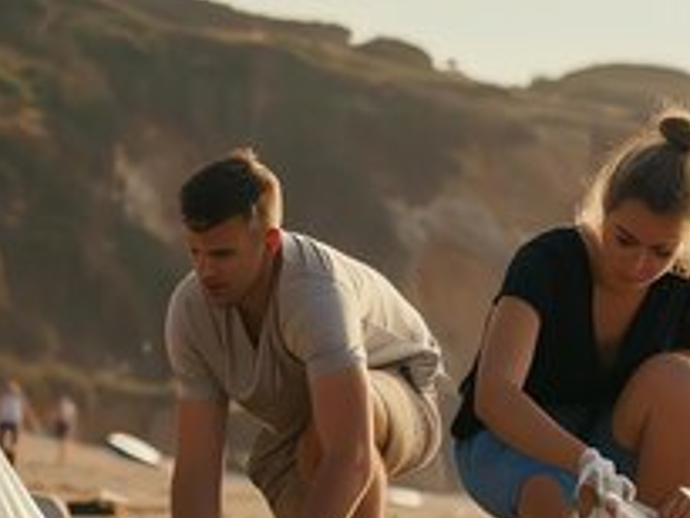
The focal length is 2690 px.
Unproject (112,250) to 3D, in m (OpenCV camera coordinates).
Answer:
(-4.11, -0.15, 47.56)

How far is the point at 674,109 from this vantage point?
21.0 feet

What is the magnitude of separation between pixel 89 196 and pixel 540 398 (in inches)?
1708

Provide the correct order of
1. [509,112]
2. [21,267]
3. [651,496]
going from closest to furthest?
[651,496] < [21,267] < [509,112]

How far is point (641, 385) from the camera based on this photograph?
6.04 metres

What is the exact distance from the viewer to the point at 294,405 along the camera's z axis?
6774 mm

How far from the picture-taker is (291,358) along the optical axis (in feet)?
21.7

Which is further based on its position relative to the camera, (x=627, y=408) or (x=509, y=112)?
(x=509, y=112)

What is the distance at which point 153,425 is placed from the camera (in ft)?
135

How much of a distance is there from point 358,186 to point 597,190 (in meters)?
47.2

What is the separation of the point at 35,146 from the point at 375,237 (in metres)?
6.82

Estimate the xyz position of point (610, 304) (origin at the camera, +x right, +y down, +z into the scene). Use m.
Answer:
(0.60, 0.10, 6.18)

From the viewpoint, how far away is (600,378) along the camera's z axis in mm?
6171

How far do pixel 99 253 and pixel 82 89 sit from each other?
7611 mm

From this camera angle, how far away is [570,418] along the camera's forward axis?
20.4 ft

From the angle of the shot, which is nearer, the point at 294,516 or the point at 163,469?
the point at 294,516

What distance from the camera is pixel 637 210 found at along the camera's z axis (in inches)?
233

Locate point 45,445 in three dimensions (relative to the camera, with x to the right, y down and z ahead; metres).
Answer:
(-2.81, 1.75, 25.14)

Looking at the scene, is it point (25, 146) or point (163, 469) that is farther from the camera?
point (25, 146)

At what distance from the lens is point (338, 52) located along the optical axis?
6785cm

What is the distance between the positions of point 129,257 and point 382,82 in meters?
12.7

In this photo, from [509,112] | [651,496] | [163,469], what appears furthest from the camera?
[509,112]

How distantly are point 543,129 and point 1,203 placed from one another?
14.6 m
